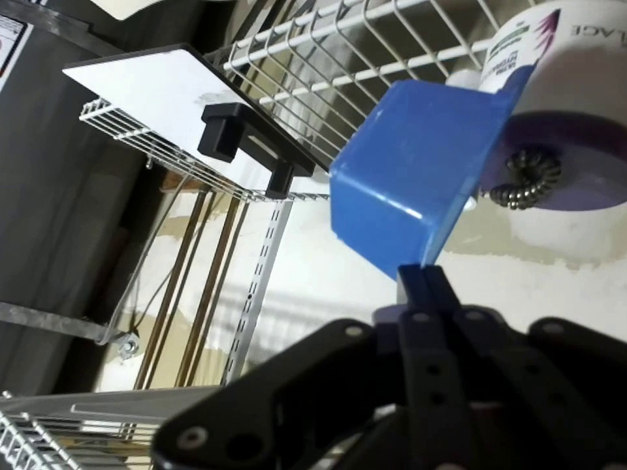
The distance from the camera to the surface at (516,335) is 122 mm.
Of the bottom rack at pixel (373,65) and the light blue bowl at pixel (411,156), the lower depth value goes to the light blue bowl.
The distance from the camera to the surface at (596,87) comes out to 225 mm.
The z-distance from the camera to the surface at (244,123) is 476 mm.
